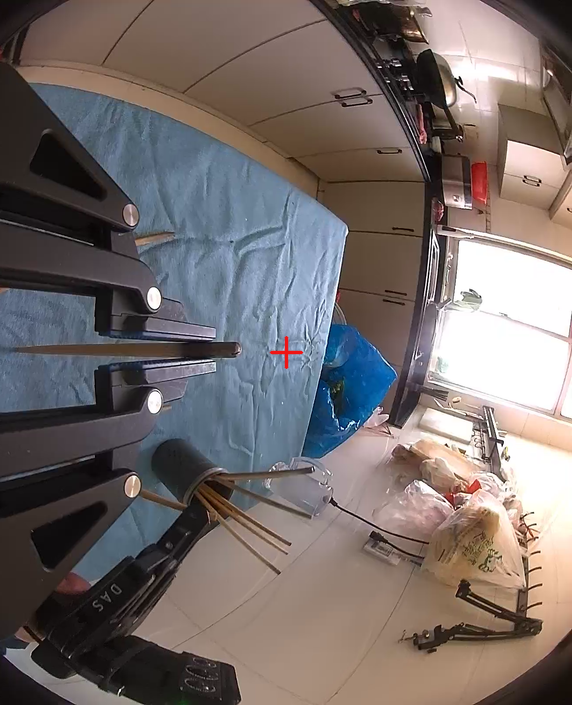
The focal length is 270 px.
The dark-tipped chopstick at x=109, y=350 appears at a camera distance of 110 millimetres.
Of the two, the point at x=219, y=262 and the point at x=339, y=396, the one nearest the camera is the point at x=219, y=262.
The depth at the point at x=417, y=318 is 1321 millimetres.
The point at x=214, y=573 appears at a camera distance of 466 millimetres.
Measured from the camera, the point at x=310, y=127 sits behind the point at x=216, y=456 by 477 millimetres.
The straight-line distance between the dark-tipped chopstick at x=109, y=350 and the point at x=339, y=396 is 902 millimetres.
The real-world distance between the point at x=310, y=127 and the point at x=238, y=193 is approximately 1018 millimetres.
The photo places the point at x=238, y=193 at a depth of 336 millimetres.
